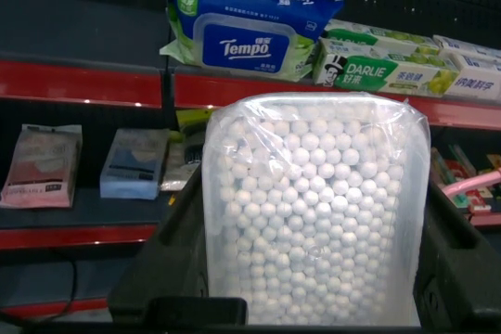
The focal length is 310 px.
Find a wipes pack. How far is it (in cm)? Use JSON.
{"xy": [130, 175], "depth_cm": 69.8}
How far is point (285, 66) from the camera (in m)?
0.386
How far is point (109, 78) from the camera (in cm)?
36.4
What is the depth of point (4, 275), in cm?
88.4
